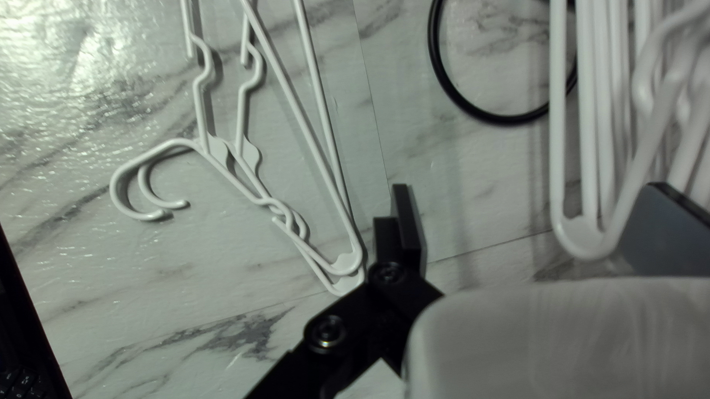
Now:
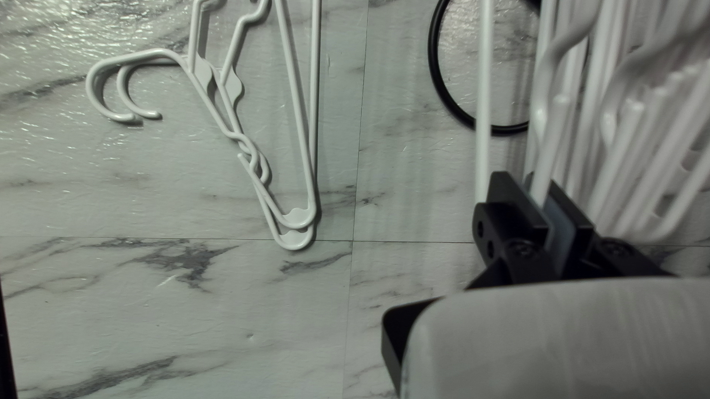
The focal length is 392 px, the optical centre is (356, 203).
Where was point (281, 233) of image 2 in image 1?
[333, 282]
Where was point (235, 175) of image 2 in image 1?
[273, 239]
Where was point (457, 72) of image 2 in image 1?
[464, 75]
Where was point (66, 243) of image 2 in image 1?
[129, 352]
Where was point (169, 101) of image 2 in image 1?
[193, 186]
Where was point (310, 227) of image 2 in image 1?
[360, 269]
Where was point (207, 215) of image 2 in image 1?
[257, 286]
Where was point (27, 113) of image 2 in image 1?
[62, 237]
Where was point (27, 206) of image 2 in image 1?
[84, 326]
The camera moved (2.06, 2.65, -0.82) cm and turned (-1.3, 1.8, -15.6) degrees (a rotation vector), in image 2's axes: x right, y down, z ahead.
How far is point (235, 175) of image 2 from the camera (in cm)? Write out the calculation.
In image 1: (273, 239)
Lens distortion: small
Corrected for the turn = (273, 239) rotated by (1.3, -1.8, 15.6) degrees = (255, 205)
Parallax in y = 205 − 175 = 30 px
Pixels from centre = 205 − 203 = 2 px
Depth = (focal length × move down − pixels from centre × move ahead) ÷ parallax = (392 × 2.65 − 2 × (-0.82)) ÷ 30 = (1038.8 − (-1.64)) ÷ 30 = 1040.44 ÷ 30 = 34.7 cm
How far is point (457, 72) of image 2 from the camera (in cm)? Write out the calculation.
In image 1: (464, 75)
Lens distortion: small
Corrected for the turn = (464, 75) rotated by (1.3, -1.8, 15.6) degrees = (483, 99)
Parallax in y = 99 − 72 = 27 px
Pixels from centre = 99 − 203 = -104 px
Depth = (focal length × move down − pixels from centre × move ahead) ÷ parallax = (392 × 2.65 − (-104) × (-0.82)) ÷ 27 = (1038.8 − 85.28) ÷ 27 = 953.52 ÷ 27 = 35.3 cm
